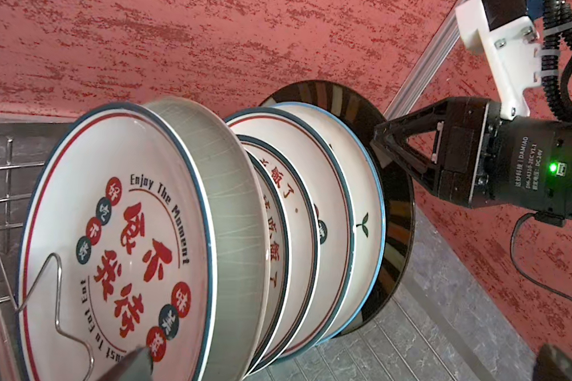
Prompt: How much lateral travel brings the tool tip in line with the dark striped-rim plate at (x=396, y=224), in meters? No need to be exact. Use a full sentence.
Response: I need to move sideways to line up with the dark striped-rim plate at (x=396, y=224), and the move is 0.05 m to the right.

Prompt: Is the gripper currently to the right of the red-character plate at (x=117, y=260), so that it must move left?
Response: Yes

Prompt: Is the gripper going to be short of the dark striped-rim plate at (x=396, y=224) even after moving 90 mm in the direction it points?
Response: Yes

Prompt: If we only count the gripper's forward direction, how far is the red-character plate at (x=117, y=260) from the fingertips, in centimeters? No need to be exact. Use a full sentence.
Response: Looking down the gripper's axis, the fingertips are behind the red-character plate at (x=117, y=260) by 14 cm.

